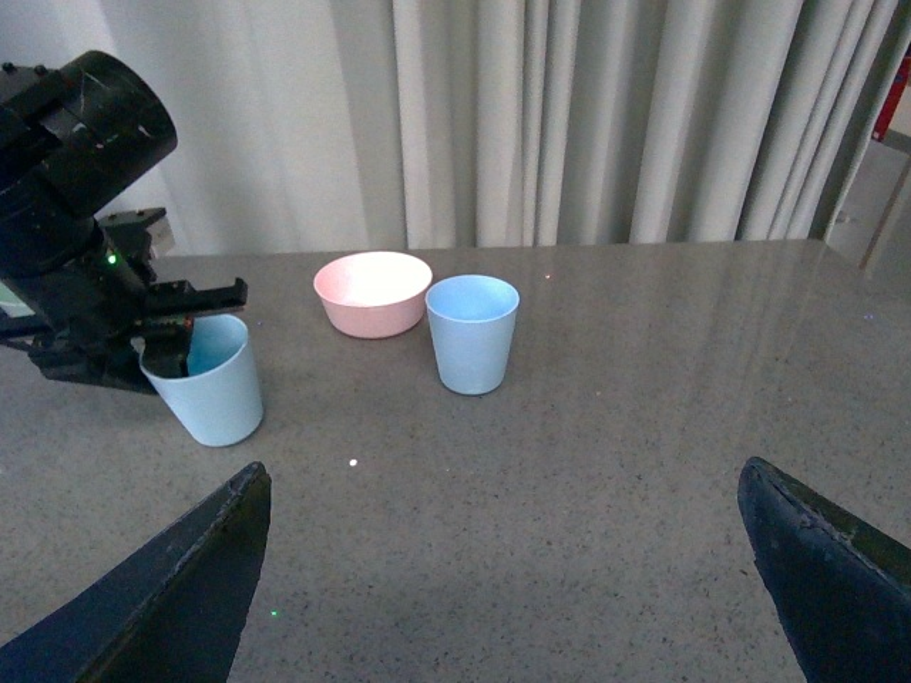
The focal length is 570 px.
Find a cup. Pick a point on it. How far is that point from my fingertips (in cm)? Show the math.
Where the fingertips would meet: at (500, 475), depth ~ 10.0 cm
Cup: at (473, 309), depth ~ 50.4 cm
Forward = object depth - fingertip depth = 50.4 - 10.0 = 40.4 cm
Right of the fingertips ~ 0.7 cm
Down from the fingertips ~ -5.7 cm
Straight-line distance = sqrt(forward**2 + right**2 + down**2) = sqrt(40.4**2 + 0.7**2 + (-5.7)**2) = 40.8 cm
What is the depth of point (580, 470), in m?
0.415
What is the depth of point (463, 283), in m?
0.498
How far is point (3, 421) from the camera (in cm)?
46.4
